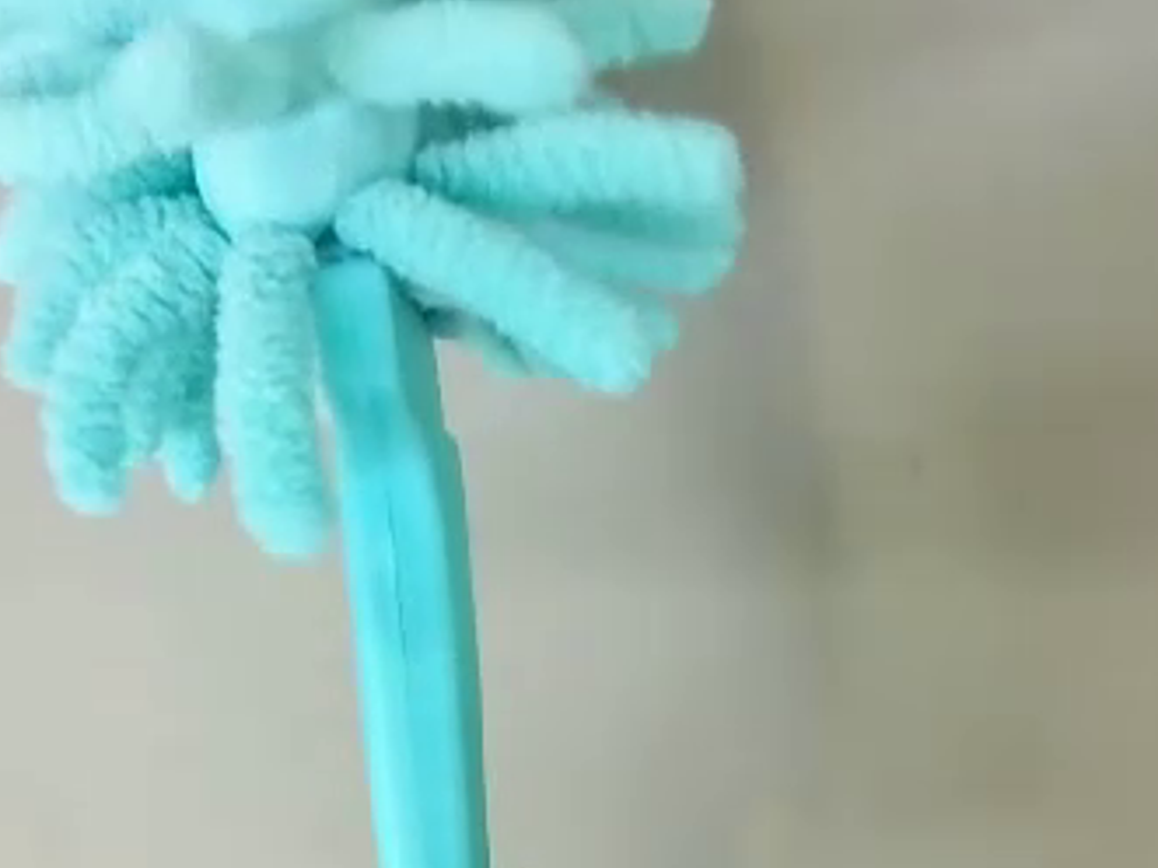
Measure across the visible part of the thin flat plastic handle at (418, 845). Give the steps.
True size ≈ 1.0 cm
Edges: (377, 849), (489, 839)
Apparent size = sqrt((489 - 377)^2 + (849 - 839)^2) = 112 px
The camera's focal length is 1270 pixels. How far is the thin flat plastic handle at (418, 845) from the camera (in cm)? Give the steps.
Distance from the camera = focal length * true size / apparent size = 1270 * 1.0 / 112 = 11.3 cm
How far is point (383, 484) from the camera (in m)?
0.103
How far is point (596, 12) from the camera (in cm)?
9.7
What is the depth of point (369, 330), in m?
0.100
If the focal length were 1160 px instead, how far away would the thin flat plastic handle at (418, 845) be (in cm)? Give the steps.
Distance from the camera = focal length * true size / apparent size = 1160 * 1.0 / 112 = 10.4 cm
